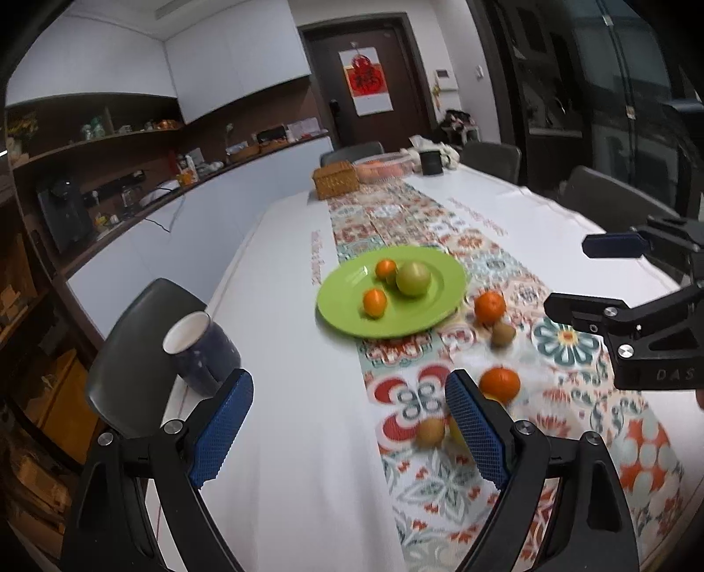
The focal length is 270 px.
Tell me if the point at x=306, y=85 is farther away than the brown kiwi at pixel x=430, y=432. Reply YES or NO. YES
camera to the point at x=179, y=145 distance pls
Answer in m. Looks like 1.752 metres.
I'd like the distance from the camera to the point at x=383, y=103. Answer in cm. Its depth is about 196.6 centimetres.
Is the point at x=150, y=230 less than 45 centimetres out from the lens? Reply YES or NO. NO
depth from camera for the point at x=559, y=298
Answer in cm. 11.9 centimetres.
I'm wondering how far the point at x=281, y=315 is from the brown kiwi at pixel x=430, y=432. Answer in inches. Approximately 11.9 inches.
